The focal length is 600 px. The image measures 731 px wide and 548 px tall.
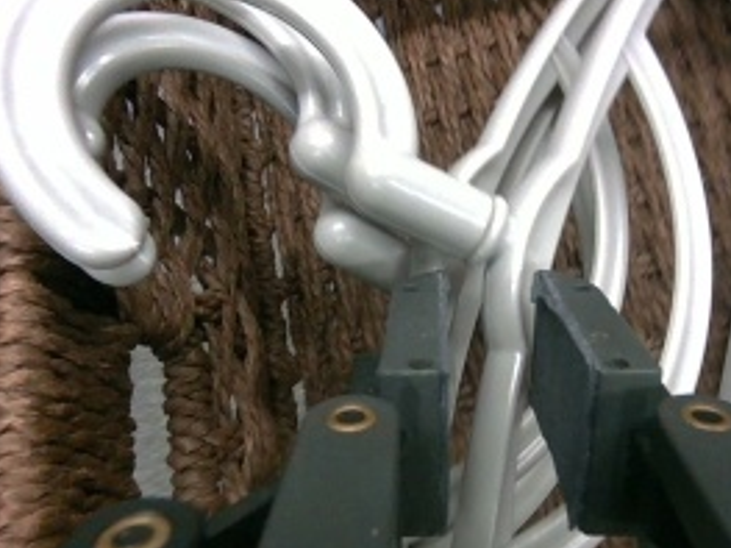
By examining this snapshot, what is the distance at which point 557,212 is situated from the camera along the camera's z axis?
3.99 inches

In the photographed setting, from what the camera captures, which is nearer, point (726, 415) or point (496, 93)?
point (726, 415)

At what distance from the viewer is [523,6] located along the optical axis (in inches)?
8.91

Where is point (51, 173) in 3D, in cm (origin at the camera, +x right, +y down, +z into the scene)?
(-4.7, -1.5, 9.8)

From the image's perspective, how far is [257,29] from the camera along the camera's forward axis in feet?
0.326

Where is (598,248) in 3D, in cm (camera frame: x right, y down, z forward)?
(5.3, -0.6, 13.0)

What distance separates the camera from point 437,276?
0.101 meters

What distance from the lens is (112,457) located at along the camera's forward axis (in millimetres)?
101

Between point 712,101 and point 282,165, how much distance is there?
0.156m

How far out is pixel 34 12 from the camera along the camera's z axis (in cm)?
10.4

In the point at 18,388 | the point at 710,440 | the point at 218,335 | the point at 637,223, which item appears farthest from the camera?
the point at 637,223

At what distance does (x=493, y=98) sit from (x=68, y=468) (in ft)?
0.586

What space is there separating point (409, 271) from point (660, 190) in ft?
0.431

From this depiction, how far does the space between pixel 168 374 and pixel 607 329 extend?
9.4cm

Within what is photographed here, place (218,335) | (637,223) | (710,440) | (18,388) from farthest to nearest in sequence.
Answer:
(637,223), (218,335), (18,388), (710,440)

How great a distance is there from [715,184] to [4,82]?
197 millimetres

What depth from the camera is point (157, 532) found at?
58 millimetres

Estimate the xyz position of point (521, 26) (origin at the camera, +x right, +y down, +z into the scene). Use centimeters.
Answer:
(5.9, -9.4, 22.3)

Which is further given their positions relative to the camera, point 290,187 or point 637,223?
point 290,187

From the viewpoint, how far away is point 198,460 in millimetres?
135

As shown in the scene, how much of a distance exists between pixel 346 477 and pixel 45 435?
5.1 cm

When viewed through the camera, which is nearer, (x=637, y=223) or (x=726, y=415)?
(x=726, y=415)

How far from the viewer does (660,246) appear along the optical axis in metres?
0.188
